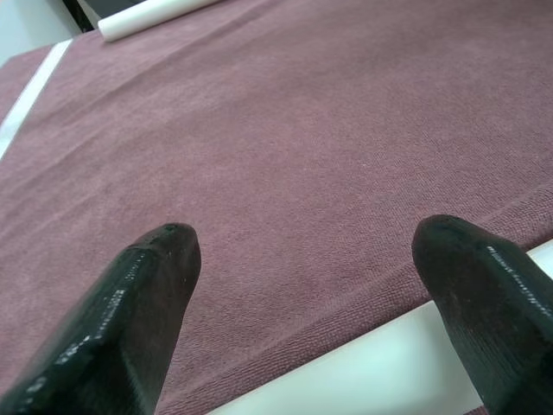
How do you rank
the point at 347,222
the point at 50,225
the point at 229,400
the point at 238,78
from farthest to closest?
the point at 238,78 → the point at 50,225 → the point at 347,222 → the point at 229,400

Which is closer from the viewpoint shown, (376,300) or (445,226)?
(445,226)

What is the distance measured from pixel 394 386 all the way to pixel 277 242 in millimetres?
90

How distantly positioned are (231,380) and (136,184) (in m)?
0.16

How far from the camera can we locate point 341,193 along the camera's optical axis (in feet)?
0.62

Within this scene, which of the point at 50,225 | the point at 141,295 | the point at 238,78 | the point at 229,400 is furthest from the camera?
the point at 238,78

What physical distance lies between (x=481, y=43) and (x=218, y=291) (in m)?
0.25

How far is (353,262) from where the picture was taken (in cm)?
15.9

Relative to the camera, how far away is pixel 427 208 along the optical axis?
16.7cm

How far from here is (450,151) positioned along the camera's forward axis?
18.9cm

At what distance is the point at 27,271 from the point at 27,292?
0.02 m

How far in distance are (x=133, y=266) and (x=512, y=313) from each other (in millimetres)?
70

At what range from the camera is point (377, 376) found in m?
0.10

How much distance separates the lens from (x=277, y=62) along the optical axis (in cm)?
31.9

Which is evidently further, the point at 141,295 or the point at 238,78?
the point at 238,78

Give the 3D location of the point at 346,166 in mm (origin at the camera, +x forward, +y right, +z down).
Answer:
(202, 38, -24)

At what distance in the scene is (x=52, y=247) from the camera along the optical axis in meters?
0.22

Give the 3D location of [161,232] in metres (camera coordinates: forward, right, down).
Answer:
(0.087, -0.029, 0.006)

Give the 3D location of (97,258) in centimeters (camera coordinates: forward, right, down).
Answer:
(20.6, -10.7, 2.9)

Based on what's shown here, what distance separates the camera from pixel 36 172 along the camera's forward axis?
0.29 metres

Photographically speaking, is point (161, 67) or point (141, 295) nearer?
point (141, 295)

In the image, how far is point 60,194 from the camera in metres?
0.26

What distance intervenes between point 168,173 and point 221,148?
0.135 feet
